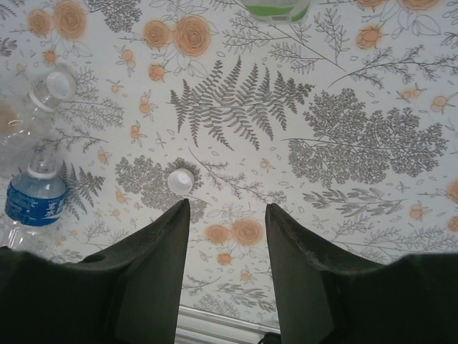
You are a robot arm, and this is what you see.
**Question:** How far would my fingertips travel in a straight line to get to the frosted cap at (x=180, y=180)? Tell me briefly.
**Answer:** The gap is 202 millimetres.

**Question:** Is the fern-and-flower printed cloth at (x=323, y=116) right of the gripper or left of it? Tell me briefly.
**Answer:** Right, no doubt.

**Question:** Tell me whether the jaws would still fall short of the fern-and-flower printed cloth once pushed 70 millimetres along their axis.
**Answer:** Yes

